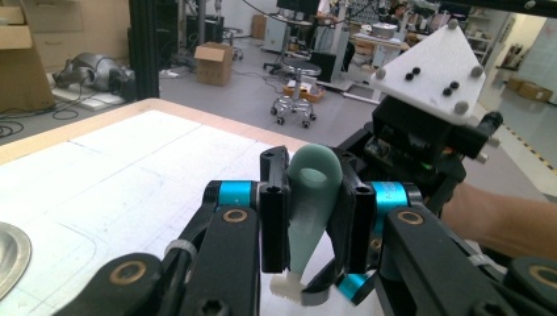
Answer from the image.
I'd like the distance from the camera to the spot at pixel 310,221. Depth: 0.1 metres.
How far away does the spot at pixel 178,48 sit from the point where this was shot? 3.4 metres, roughly.
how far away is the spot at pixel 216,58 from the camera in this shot Around 2.7 metres.
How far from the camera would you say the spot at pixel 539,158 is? I'd say 2.5 metres.
